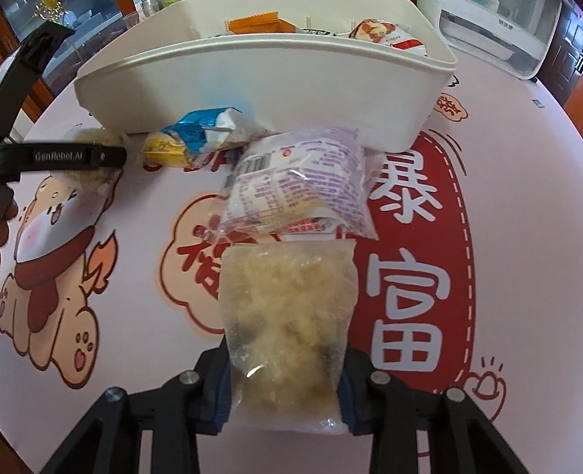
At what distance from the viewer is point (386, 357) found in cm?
12.1

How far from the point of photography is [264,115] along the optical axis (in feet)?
0.56

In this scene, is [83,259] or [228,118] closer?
[228,118]

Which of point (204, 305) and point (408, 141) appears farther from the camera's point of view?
point (408, 141)

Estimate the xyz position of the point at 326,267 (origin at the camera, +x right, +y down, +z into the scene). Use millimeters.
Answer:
(14, 12, 101)

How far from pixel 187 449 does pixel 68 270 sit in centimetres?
19.5

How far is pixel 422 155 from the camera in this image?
18.1 cm

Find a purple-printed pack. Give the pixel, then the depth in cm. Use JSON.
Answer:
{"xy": [304, 189], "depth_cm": 11.7}

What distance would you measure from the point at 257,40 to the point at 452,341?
0.20 m

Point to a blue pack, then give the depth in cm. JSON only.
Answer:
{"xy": [206, 130], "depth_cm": 13.3}

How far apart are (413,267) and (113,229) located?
212 millimetres

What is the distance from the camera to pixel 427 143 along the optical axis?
0.19 metres

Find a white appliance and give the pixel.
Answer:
(499, 24)

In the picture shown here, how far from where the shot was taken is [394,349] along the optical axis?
4.84 inches

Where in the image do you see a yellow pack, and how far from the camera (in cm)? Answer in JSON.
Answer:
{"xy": [164, 151], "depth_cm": 17.3}

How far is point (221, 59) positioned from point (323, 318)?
0.15m

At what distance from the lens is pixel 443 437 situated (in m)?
0.05

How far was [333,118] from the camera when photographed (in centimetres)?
16.0

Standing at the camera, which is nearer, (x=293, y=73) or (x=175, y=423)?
(x=175, y=423)

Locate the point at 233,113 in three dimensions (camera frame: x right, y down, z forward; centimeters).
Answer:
(-3.4, -7.4, 13.9)

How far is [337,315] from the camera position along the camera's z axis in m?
0.09
